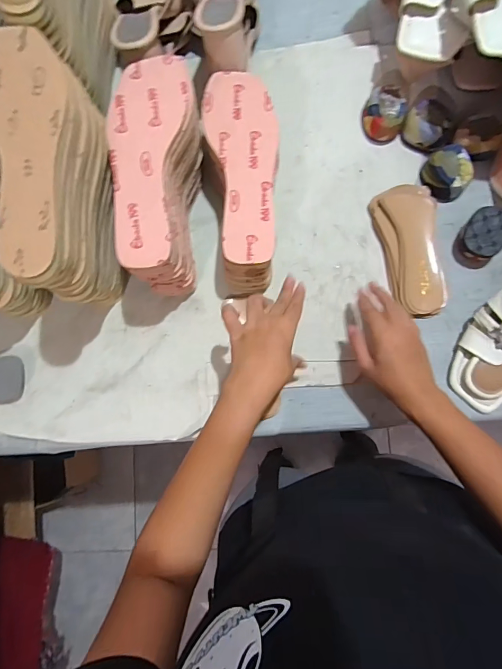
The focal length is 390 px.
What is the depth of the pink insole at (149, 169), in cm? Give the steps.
Edges: (151, 58), (151, 268)
Actual size ≈ 22.0 cm
Apparent size = 268 - 58 = 210 px
Distance = focal length * actual size / apparent size = 390 * 22.0 / 210 = 40.9 cm
